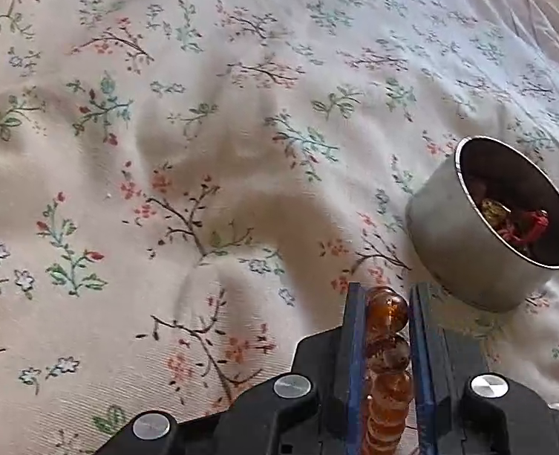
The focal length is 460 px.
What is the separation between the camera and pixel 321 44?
0.345 m

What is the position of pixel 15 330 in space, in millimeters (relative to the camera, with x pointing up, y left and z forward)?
(-41, 104, 153)

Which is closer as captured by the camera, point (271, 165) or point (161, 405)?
point (161, 405)

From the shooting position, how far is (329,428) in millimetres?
75

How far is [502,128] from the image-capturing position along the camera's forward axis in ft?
1.097

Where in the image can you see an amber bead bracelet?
(387,383)

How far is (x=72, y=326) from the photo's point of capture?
166 millimetres

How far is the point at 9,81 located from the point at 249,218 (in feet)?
0.540

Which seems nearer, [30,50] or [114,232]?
[114,232]

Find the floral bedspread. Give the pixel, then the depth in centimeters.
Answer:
[88, 71], 22.9 centimeters

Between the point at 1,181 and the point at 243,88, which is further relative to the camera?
the point at 243,88

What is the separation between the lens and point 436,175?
24.7 centimetres

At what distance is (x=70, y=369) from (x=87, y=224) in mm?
86

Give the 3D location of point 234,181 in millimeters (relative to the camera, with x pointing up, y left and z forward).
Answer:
(24, 24, 239)

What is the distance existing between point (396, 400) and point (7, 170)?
18.2 centimetres

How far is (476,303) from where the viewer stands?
0.789 ft

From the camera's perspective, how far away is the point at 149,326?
0.559ft

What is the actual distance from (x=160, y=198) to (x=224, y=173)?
0.123ft

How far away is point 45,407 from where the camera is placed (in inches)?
5.14
